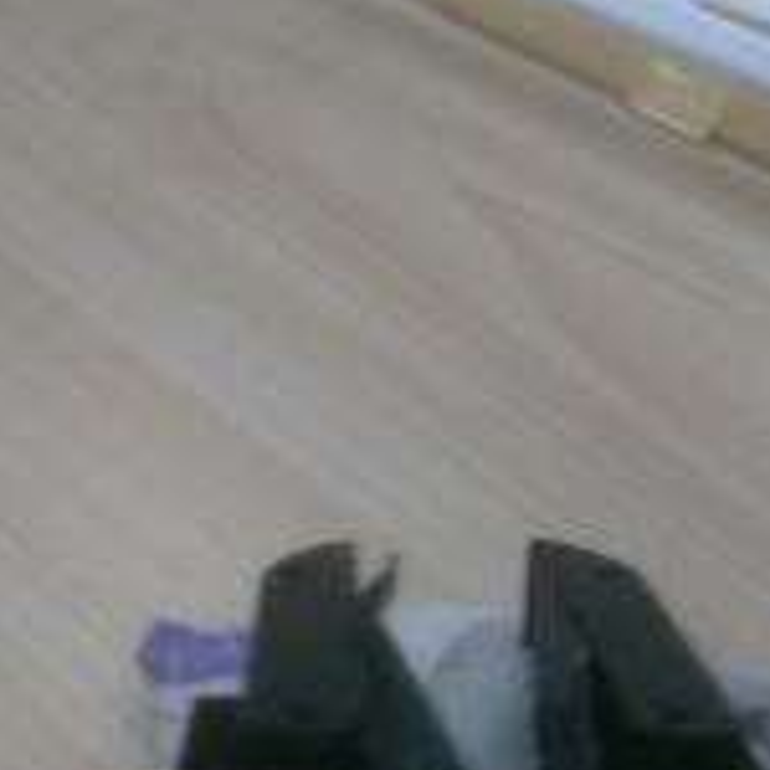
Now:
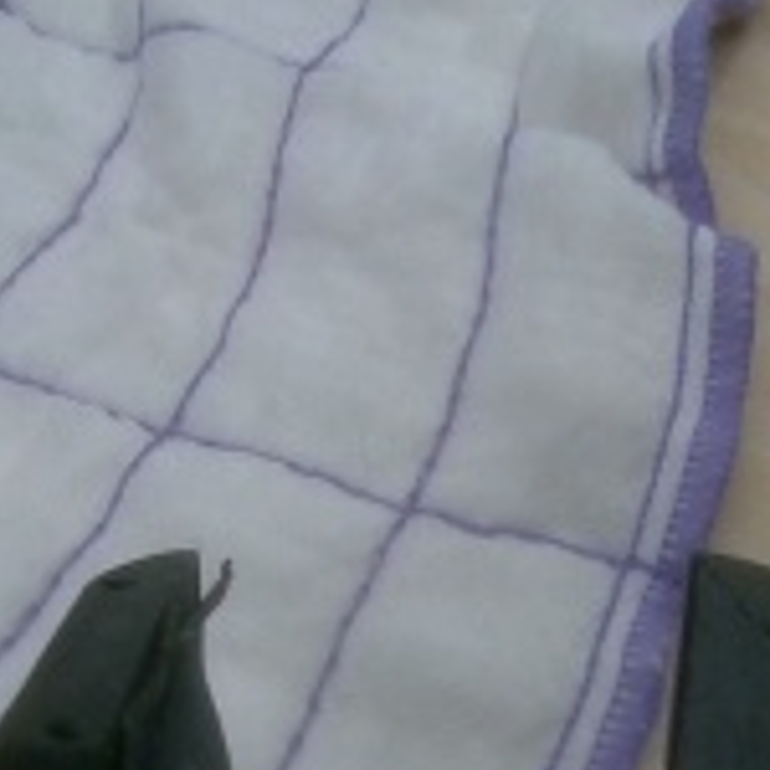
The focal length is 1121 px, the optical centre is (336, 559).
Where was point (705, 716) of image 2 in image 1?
on the gripper
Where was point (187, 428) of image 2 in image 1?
out of view
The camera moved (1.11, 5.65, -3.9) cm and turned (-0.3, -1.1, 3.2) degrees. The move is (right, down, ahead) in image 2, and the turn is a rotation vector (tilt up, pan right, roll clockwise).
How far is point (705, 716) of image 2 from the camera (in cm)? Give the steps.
In image 1: it moves with the camera, so can't triangulate
Estimated depth ≈ 9.4 cm
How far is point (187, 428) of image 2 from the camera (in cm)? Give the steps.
In image 1: out of view, so can't triangulate
Estimated depth ≈ 19.4 cm
